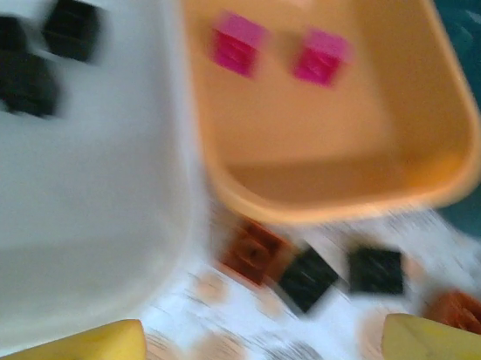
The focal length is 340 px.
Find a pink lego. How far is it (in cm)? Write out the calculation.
Location: (239, 38)
Opposite edges: (227, 68), (244, 18)
Apparent size = sqrt((244 - 227)^2 + (68 - 18)^2) = 53 px
Physical size: about 3.5 cm
Distance = focal length * physical size / apparent size = 340 * 3.5 / 53 = 22.5 cm
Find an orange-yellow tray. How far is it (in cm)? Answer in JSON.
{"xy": [299, 152], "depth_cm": 24.0}
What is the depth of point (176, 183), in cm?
21.9
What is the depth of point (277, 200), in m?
0.225
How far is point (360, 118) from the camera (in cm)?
25.9
